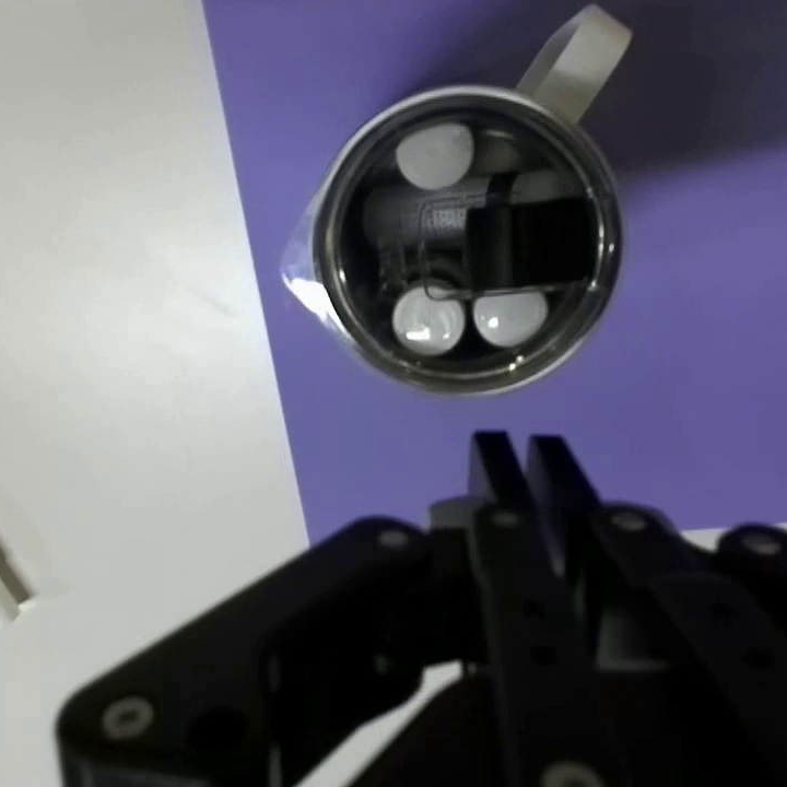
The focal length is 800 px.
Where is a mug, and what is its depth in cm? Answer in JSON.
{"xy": [516, 198], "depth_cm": 22.4}
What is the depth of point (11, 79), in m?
0.305
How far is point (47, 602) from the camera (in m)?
0.398
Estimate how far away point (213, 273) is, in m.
0.329
